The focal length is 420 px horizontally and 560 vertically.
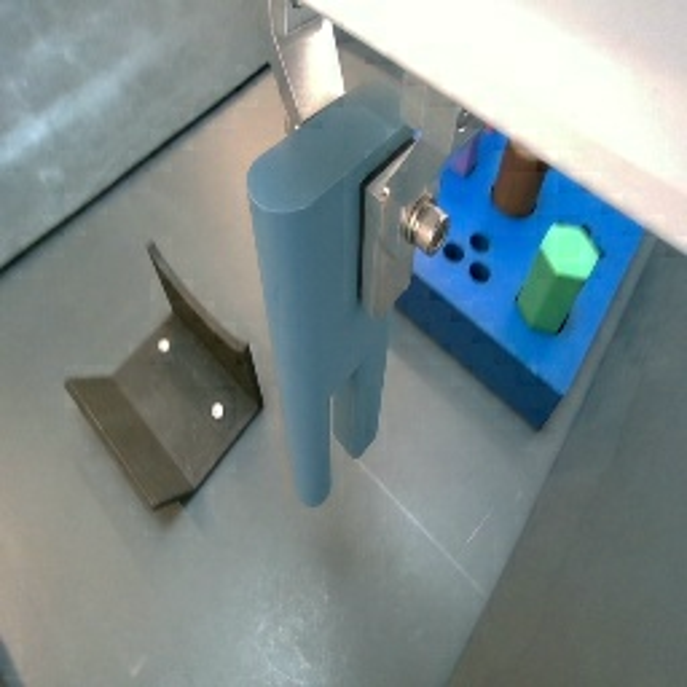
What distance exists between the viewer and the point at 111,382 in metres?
0.36

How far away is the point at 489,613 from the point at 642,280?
0.965ft

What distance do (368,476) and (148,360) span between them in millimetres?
211

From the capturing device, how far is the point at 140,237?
45.0 centimetres

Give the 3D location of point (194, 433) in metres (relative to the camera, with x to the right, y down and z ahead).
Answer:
(-0.117, 0.056, 0.348)

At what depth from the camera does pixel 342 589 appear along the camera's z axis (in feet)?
1.00

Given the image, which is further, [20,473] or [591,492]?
[20,473]

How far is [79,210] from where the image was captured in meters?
0.46

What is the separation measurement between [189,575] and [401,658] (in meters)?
0.16

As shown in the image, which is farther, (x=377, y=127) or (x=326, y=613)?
(x=326, y=613)

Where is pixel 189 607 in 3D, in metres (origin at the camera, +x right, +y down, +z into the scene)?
(-0.105, 0.143, 0.299)

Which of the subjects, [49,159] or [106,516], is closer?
[106,516]

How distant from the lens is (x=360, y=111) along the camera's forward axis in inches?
4.92

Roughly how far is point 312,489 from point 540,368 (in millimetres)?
205

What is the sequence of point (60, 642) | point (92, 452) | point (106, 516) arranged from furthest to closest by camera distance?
point (92, 452) → point (106, 516) → point (60, 642)

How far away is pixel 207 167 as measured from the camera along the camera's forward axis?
49.5 centimetres

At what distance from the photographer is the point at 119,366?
38.3cm

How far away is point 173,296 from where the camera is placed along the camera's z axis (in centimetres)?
36.9

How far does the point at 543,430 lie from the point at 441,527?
0.366 ft

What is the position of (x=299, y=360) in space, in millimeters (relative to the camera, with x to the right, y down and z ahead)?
(-12, 5, 144)

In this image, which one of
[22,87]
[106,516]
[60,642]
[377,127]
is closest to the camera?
[377,127]

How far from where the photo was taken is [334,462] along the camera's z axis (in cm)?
34.3

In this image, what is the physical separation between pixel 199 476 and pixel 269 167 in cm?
26.3
